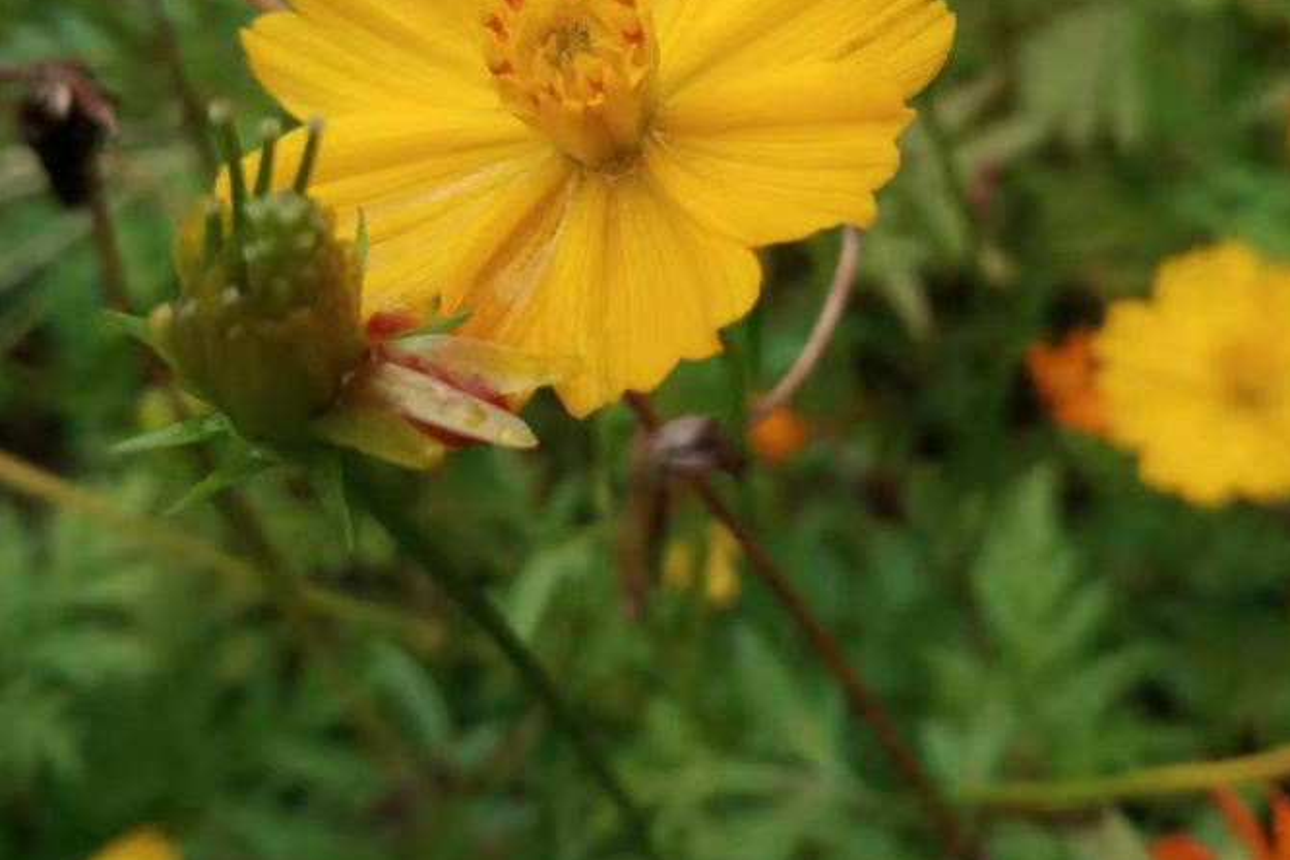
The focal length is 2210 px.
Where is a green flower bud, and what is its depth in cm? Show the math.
Pixel: (264, 312)
Edges: (256, 196), (277, 440)
Span in the image = sqrt((277 - 256)**2 + (440 - 196)**2) = 245 px
True span ~ 1.6 cm
Depth = focal length * true span / span in the image = 2210 * 1.6 / 245 = 14.4 cm
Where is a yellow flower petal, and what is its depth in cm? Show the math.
Pixel: (613, 287)
Edges: (465, 301), (760, 272)
Span in the image = sqrt((760 - 465)**2 + (301 - 272)**2) = 296 px
True span ~ 2.1 cm
Depth = focal length * true span / span in the image = 2210 * 2.1 / 296 = 15.7 cm
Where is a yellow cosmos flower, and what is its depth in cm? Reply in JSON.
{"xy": [603, 72], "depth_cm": 16.3}
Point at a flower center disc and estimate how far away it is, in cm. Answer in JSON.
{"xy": [574, 62], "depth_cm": 16.5}
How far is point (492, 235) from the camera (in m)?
0.163
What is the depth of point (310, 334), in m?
0.140
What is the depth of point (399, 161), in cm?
16.7
